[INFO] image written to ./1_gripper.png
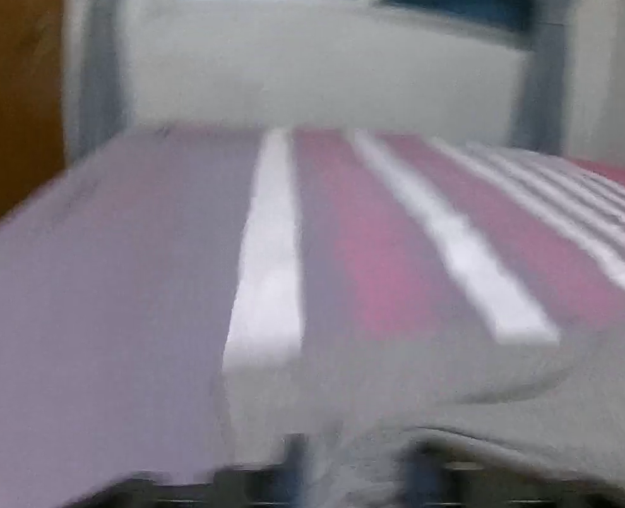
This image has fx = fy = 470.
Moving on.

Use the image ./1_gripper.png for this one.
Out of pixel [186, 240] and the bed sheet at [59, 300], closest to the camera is the bed sheet at [59, 300].
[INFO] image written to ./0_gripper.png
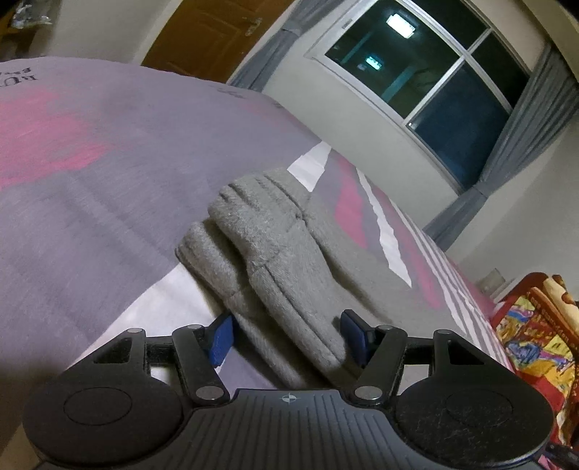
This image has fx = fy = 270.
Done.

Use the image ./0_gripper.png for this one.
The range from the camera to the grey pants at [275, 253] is 13.1 cm.
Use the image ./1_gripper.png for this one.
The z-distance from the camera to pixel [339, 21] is 179.5 cm.
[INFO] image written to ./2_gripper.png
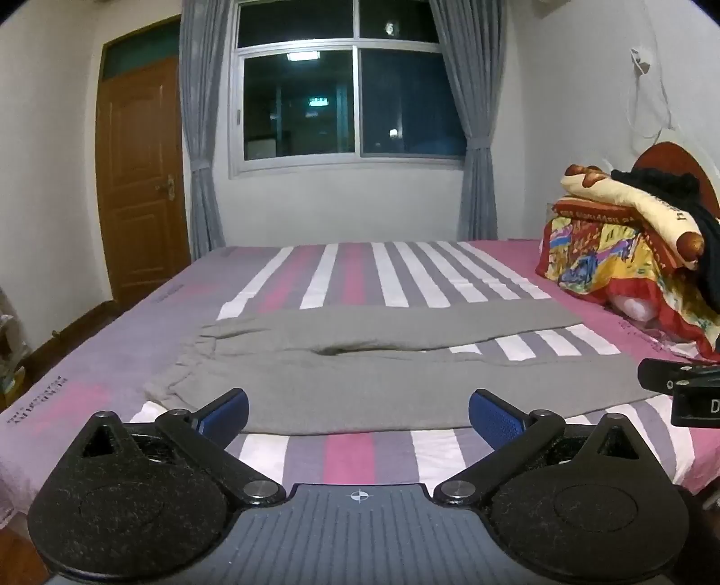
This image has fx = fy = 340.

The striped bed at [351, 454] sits 38.4 cm from the camera.
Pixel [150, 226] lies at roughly 207.3 cm from the camera.
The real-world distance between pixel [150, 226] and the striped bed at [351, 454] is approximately 244.0 cm.
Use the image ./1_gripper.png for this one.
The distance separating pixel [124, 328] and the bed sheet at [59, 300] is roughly 8.6 cm.
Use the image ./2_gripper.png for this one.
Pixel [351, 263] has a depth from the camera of 122.4 cm.
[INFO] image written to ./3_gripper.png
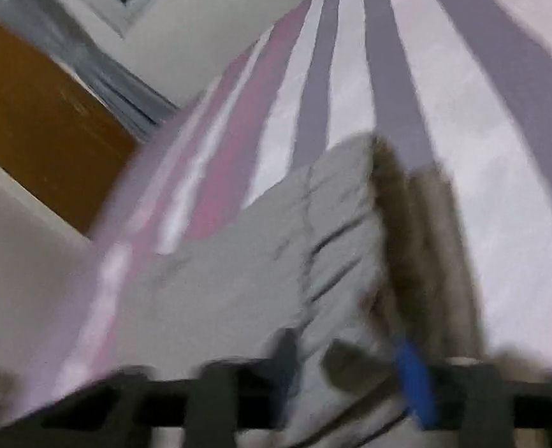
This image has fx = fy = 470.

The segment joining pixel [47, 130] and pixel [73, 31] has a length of 61.7 cm.
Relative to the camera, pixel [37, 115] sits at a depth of 230.2 cm.
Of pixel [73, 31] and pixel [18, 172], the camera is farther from pixel [18, 172].
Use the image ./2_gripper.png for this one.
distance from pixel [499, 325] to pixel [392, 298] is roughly 29.4 cm
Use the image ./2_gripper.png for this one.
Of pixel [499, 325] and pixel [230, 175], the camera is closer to pixel [499, 325].
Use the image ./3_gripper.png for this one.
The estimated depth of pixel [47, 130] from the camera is 235.5 cm.
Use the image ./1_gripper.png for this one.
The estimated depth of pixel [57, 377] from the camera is 27.4 cm.
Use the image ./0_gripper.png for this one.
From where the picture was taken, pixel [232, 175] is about 25.4 cm away.
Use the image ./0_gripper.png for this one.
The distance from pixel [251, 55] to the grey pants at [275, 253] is 200.3 cm.
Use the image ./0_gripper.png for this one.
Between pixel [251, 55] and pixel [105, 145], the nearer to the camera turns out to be pixel [105, 145].
